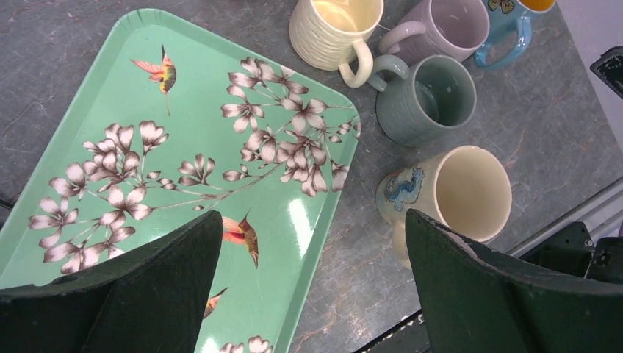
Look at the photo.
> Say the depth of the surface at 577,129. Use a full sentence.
Looking through the camera, the surface at 577,129 is about 54.4 cm away.
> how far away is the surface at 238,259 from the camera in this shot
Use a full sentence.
From the lens, the surface at 238,259 is about 36.6 cm away.
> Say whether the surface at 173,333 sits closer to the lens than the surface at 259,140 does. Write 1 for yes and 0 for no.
1
